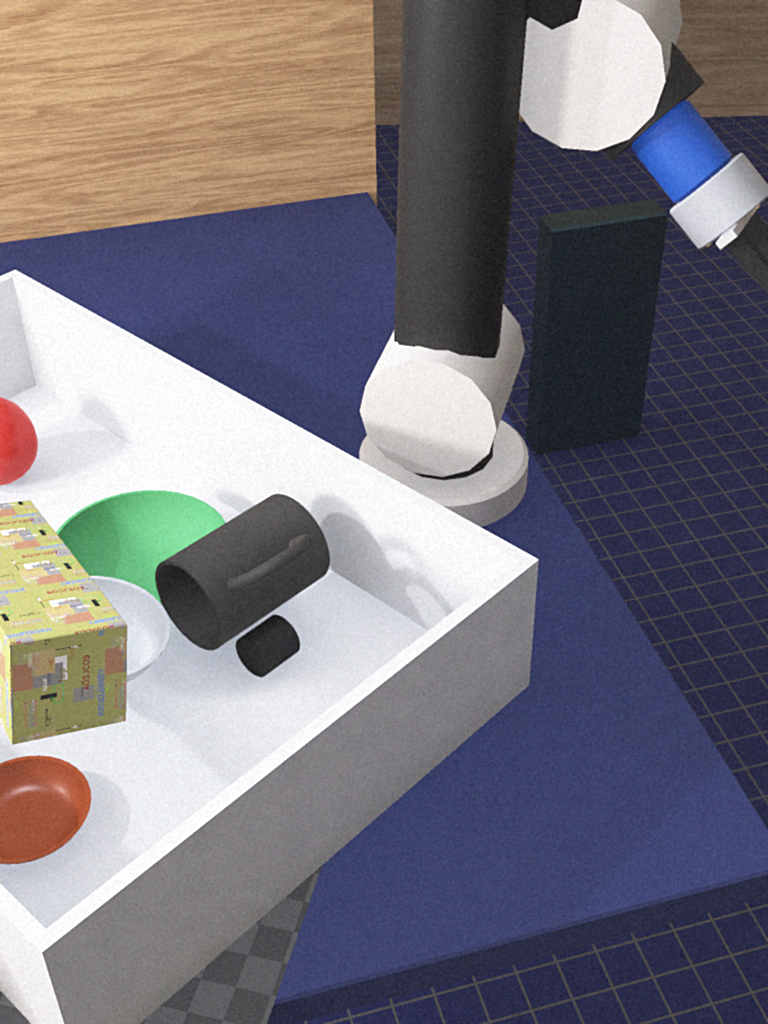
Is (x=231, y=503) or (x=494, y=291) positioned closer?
(x=494, y=291)

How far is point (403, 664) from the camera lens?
31.86 inches

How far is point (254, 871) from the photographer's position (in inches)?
30.70

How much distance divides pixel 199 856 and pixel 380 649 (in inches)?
11.34

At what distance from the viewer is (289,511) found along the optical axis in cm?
96.2

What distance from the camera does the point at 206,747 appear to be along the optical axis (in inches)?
35.95

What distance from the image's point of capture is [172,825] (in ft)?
2.828

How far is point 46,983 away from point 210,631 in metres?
0.324

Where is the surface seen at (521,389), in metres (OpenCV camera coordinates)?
(0.258, -0.230, 2.490)

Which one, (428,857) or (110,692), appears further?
(428,857)

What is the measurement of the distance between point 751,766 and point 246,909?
3.756 feet

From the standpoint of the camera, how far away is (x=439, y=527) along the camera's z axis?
36.51 inches

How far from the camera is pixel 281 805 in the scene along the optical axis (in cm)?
77.1

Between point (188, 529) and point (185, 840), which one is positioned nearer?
point (185, 840)

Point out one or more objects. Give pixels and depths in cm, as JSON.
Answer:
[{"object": "box", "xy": [54, 635], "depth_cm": 74.9}]

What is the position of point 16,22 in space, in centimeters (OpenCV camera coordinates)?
(-37.9, -50.5, 136.7)

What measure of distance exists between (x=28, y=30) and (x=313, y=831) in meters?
0.952

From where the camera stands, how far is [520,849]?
2.779ft
